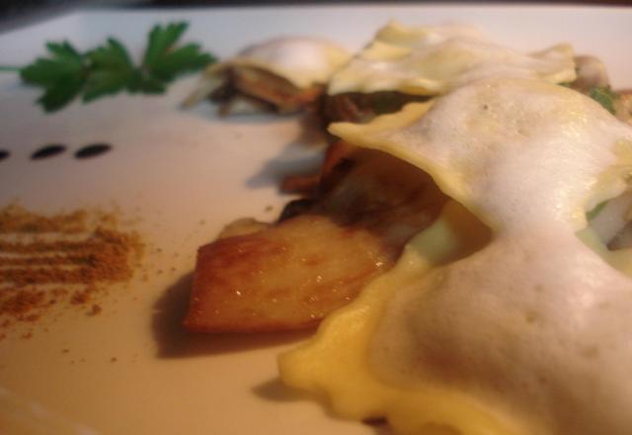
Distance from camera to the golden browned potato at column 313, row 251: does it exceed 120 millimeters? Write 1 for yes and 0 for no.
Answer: 1
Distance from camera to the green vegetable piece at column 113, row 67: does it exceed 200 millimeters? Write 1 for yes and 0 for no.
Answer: 1
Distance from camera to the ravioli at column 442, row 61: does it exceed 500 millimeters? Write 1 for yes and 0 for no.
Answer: 0
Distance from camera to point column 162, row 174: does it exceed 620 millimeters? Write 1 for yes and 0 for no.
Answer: 0
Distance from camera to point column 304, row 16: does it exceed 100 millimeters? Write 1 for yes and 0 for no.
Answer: 1
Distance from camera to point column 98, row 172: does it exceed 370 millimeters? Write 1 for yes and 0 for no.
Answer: 0
